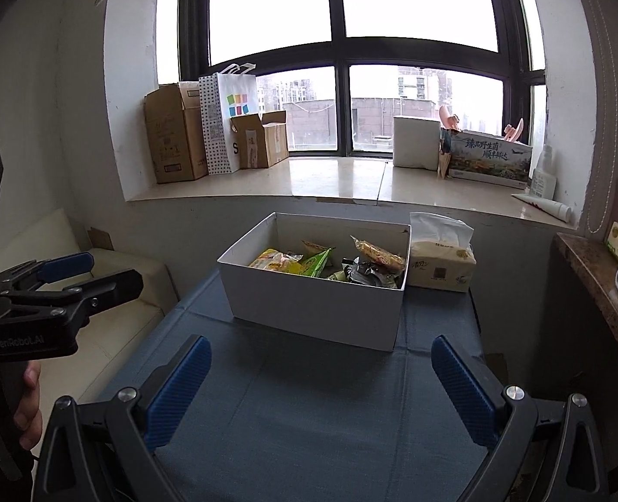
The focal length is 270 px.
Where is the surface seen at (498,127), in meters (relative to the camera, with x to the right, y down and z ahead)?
(0.789, -0.531, 0.825)

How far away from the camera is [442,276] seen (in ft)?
1.528

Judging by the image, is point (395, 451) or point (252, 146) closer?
point (395, 451)

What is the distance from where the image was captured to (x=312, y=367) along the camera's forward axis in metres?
0.361

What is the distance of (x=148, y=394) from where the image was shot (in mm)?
67

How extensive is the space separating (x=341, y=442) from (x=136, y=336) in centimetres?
86.3

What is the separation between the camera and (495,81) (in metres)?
0.729

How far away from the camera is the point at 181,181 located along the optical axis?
950 mm

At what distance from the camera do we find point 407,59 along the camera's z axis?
2.597 feet

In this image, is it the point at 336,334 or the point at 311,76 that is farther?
the point at 311,76

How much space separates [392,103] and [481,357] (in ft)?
3.266

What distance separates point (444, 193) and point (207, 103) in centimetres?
85.2

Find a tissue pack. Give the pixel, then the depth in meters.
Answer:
(441, 264), 0.455 meters

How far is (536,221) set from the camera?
45.9cm

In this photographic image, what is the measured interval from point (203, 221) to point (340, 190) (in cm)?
41.5

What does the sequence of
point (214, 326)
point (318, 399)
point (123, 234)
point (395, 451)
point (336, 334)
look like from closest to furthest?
point (395, 451), point (318, 399), point (336, 334), point (214, 326), point (123, 234)

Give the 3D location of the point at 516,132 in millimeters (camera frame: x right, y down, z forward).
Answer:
(687, -407, 622)

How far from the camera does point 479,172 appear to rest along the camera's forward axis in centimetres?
71.1
